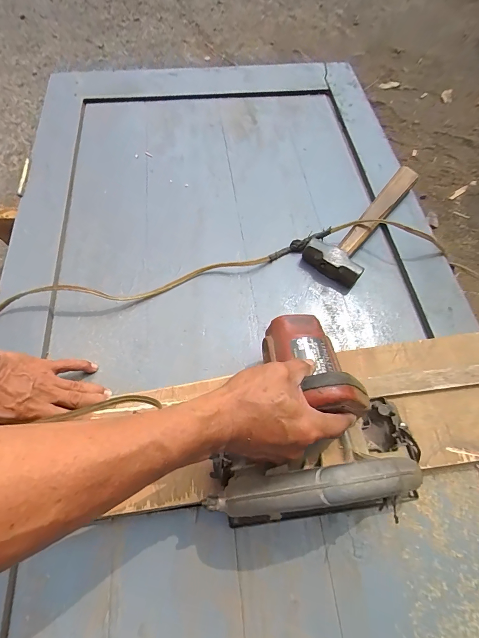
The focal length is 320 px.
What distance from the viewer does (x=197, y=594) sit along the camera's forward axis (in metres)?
0.382

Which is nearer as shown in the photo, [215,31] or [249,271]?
[249,271]

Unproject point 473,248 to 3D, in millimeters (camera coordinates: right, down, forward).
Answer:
(626, -189, 865)

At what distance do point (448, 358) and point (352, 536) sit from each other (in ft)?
0.951

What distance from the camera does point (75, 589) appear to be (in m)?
0.380

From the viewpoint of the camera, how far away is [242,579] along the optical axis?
387mm

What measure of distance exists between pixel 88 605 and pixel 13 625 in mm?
80

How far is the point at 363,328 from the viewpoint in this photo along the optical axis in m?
0.535

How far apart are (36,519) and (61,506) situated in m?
0.013

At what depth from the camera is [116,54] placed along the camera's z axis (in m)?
1.346

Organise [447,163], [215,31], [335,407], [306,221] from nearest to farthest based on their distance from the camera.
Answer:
[335,407], [306,221], [447,163], [215,31]

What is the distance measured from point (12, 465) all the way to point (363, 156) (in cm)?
83.2

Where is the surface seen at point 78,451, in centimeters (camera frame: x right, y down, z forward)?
(-10.1, 8.3, 20.3)

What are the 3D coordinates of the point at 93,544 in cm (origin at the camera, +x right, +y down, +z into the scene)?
(-18.0, 27.9, 39.9)

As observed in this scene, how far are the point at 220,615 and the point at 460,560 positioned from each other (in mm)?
300

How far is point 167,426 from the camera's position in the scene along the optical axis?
235 millimetres

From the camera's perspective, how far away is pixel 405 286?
568mm

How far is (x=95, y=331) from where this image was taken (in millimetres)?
522

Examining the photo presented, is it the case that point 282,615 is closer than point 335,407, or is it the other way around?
point 335,407

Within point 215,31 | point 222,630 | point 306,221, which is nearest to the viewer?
point 222,630

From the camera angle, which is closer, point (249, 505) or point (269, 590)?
point (249, 505)

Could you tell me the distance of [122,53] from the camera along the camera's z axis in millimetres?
1353

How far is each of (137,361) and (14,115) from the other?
3.818 ft
